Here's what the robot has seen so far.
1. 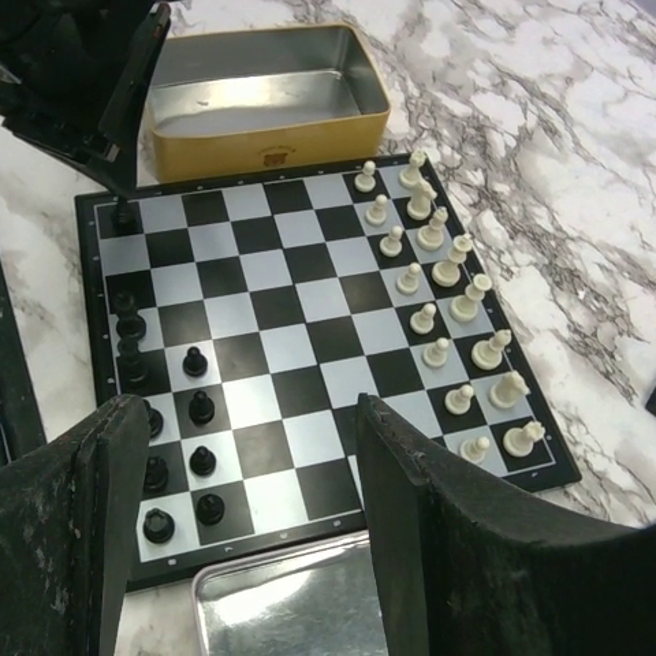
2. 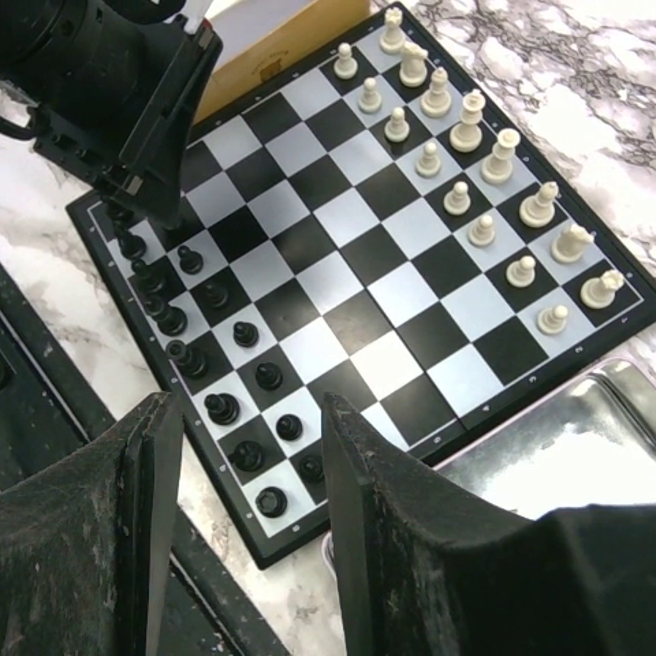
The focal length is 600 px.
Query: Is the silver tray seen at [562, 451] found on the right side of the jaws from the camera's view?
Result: yes
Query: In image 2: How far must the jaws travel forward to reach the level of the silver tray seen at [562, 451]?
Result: about 0.082m
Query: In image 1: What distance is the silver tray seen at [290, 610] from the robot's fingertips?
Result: about 0.223m
